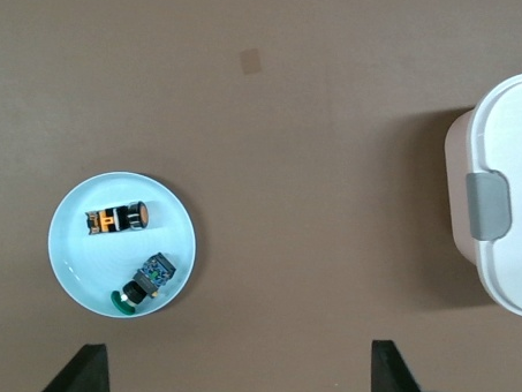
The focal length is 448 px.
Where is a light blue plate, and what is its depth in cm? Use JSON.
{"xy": [72, 251], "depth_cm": 57.5}
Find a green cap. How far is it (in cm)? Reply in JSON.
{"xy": [143, 285], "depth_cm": 54.7}
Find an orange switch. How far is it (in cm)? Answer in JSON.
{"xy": [118, 217], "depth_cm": 53.6}
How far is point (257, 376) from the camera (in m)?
0.586
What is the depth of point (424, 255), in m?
0.575
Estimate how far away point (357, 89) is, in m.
0.563
